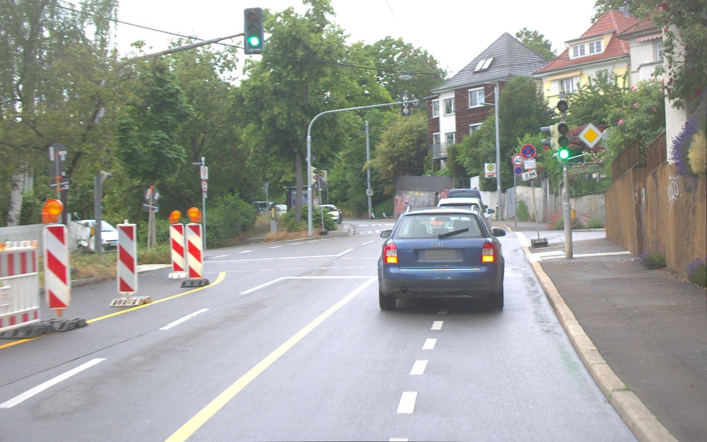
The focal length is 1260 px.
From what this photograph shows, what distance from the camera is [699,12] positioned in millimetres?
21188

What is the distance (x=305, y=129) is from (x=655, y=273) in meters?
38.5

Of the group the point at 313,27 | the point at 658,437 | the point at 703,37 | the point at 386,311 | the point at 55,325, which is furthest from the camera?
the point at 313,27

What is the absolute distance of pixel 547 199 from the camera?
70.3 metres

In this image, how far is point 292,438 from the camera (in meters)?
8.28

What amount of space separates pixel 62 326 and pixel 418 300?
455cm

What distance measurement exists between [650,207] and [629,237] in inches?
168

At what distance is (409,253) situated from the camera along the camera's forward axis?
16310mm

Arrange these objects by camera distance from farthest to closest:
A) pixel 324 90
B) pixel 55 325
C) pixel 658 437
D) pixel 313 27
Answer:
pixel 324 90, pixel 313 27, pixel 55 325, pixel 658 437

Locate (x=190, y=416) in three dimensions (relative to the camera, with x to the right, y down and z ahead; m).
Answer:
(-1.17, 1.44, 9.18)

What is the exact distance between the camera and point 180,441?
812cm

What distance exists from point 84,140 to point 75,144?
0.23 metres

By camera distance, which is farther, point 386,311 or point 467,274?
point 386,311

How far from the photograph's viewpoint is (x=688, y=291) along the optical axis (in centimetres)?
1855

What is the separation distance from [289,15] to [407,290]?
44.5m

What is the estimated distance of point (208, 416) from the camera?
9.11 m

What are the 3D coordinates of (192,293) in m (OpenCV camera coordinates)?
(-2.77, 1.34, 22.03)

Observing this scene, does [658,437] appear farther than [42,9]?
No

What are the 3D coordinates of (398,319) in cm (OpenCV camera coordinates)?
(63, 134, 1652)

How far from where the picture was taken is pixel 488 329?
50.0 feet

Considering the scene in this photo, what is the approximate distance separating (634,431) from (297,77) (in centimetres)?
5259

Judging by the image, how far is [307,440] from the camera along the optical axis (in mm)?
8224

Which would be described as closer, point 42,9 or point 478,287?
point 478,287
